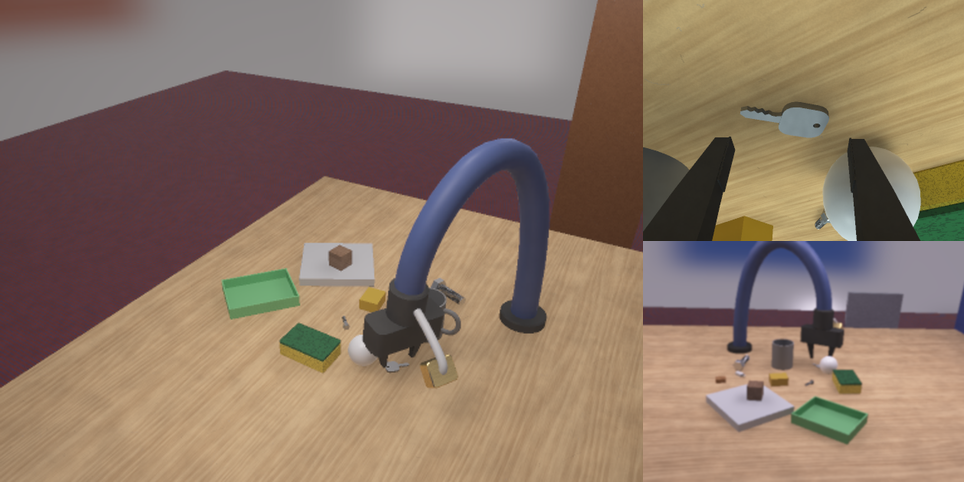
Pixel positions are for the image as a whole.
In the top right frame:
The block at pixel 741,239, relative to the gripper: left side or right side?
left

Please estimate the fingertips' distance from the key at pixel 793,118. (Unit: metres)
0.019

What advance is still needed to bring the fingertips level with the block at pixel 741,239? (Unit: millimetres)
11

